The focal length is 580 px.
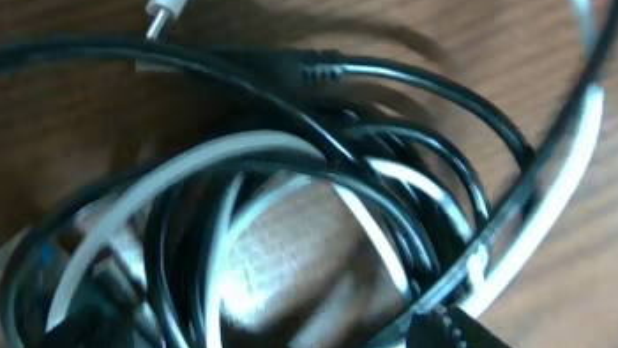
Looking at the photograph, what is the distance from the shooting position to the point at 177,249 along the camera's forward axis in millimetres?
128

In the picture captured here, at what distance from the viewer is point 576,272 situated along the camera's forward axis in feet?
0.603

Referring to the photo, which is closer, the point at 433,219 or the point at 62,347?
the point at 62,347

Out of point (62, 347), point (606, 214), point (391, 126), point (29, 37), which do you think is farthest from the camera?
point (606, 214)

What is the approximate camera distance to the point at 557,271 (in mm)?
180

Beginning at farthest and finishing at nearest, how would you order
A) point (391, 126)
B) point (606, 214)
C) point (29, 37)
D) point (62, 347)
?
point (606, 214)
point (391, 126)
point (29, 37)
point (62, 347)

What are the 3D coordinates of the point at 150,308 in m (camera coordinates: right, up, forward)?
(-0.034, -0.029, 0.124)

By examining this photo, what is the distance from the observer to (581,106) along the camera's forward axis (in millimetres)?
171

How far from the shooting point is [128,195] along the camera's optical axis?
0.378 feet

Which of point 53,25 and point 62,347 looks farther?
point 53,25

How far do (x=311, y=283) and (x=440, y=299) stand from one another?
0.106 feet

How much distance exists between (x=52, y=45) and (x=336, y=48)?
64 mm

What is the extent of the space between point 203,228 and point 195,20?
4.6 centimetres

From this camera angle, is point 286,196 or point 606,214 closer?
point 286,196

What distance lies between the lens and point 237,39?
5.01 inches

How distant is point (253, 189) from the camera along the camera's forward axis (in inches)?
5.16

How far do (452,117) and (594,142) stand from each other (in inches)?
2.01

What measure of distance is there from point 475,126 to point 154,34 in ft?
0.291

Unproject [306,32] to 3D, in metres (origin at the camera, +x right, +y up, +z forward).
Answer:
(-0.001, 0.033, 0.133)

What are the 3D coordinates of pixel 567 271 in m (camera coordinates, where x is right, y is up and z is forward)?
(0.079, -0.029, 0.182)

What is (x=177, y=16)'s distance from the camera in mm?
120

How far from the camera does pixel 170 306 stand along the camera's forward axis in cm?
12.4

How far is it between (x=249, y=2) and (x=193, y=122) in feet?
0.098
